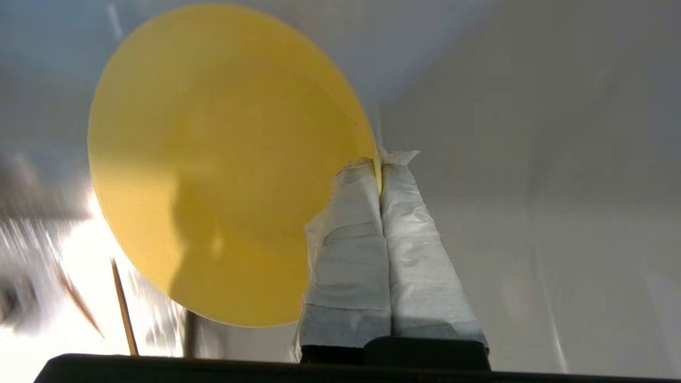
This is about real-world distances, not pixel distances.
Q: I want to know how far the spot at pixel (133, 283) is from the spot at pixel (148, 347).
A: about 8.9 centimetres
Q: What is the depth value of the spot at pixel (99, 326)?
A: about 44.4 centimetres
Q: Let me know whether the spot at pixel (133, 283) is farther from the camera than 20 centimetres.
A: yes
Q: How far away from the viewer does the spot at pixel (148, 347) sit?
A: about 46.0 centimetres
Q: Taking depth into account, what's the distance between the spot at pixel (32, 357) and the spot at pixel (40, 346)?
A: about 1.3 centimetres
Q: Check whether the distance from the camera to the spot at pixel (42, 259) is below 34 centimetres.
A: no
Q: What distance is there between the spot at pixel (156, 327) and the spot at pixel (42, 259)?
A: about 16.8 centimetres
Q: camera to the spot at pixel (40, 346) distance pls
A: about 41.7 centimetres
